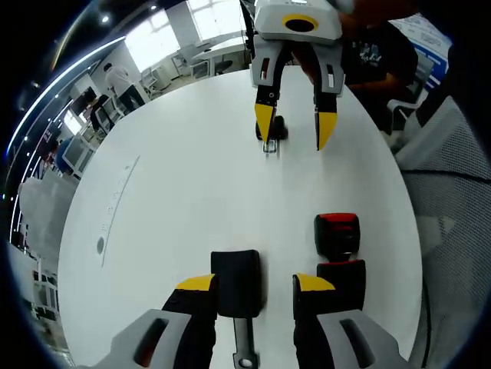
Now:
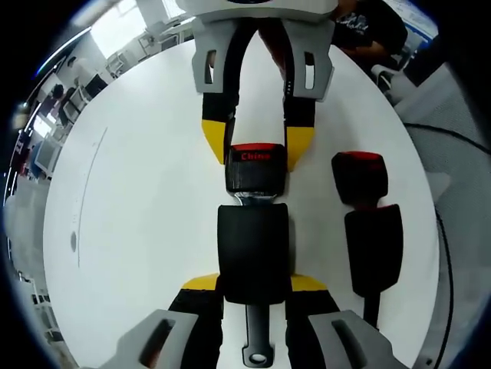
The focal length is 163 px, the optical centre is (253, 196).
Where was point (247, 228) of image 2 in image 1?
[239, 266]
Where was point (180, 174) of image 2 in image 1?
[200, 216]
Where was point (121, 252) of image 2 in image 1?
[145, 265]
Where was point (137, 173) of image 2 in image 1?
[166, 207]
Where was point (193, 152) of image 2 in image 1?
[211, 200]
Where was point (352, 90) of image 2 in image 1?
[354, 144]
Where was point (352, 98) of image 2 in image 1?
[352, 153]
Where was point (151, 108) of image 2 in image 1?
[180, 149]
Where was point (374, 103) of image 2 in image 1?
[373, 156]
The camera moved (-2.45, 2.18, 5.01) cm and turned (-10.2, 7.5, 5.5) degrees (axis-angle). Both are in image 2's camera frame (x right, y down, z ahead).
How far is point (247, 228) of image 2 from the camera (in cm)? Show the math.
In image 1: (239, 266)
Lens distortion: small
Without the rotation = (239, 266) rotated by (10.2, -7.5, -5.5) degrees = (224, 237)
Disparity in x = 224 - 247 = -23 px
Pixels from centre = 224 - 253 = -29 px
Depth = (focal length * move right - pixels from centre * move ahead) / disparity = (163 * (-2.45) - (-29) * 5.01) / (-23) = (-399.35 - (-145.29)) / (-23) = -254.06 / (-23) = 11.0 cm
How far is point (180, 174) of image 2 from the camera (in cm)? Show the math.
In image 1: (200, 216)
Lens distortion: too large to triangulate
Depth: about 16.1 cm
